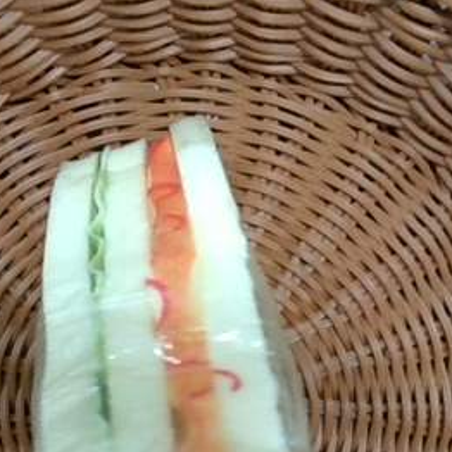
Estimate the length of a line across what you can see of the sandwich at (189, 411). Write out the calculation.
Physical size ≈ 5.3 cm
Edges: (34, 418), (303, 407)
Size in the image = √((303 − 34)² + (418 − 407)²) = 269 px
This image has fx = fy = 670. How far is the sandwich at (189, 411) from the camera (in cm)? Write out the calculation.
Depth = focal length × physical size / size in the image = 670 × 5.3 / 269 = 13.2 cm
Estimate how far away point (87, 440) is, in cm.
12.6
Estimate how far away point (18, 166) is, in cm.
21.2
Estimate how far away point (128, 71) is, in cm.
21.0
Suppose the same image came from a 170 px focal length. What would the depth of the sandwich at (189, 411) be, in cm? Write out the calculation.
Depth = focal length × physical size / size in the image = 170 × 5.3 / 269 = 3.3 cm
